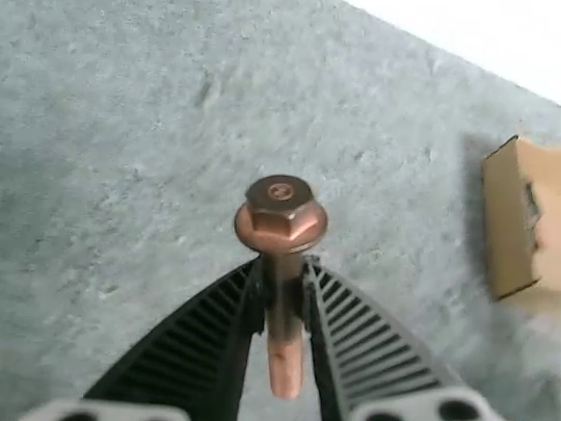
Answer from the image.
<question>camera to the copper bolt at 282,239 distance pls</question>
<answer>11 centimetres</answer>
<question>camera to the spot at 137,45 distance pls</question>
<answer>39 centimetres</answer>
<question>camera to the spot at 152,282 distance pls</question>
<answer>31 centimetres</answer>
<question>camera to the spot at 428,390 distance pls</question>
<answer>8 centimetres</answer>
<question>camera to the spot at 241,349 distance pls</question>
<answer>11 centimetres</answer>
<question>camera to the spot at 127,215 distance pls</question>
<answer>33 centimetres</answer>
